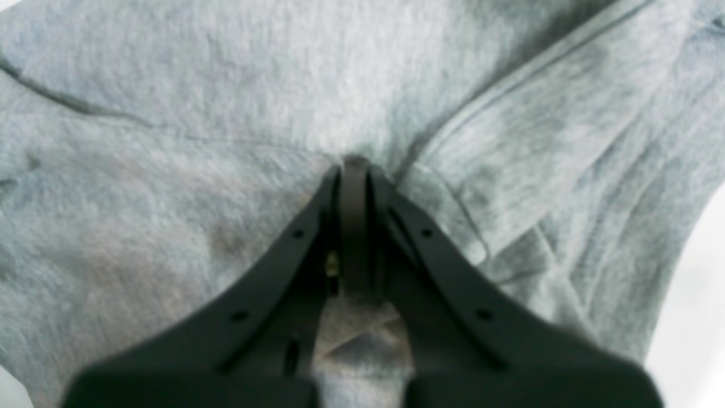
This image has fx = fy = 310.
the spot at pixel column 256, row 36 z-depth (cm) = 11.3
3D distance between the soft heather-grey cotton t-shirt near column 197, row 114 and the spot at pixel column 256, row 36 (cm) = 3.8
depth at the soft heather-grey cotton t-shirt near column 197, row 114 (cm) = 12.3
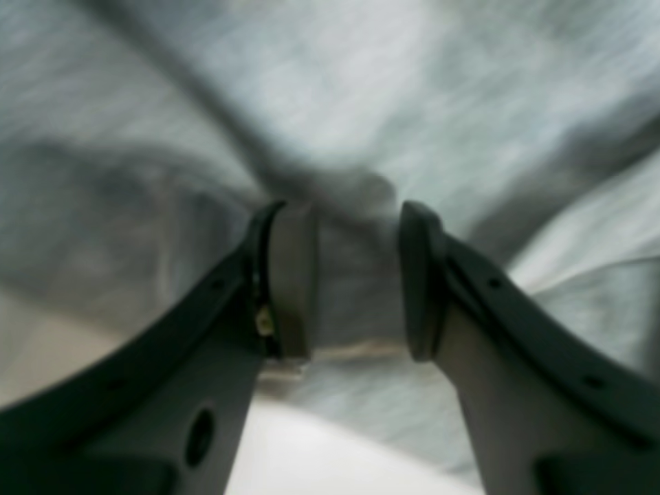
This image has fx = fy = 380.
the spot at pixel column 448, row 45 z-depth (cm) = 11.7
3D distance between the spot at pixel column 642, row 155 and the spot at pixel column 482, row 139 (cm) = 4.8
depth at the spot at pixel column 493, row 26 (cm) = 11.3
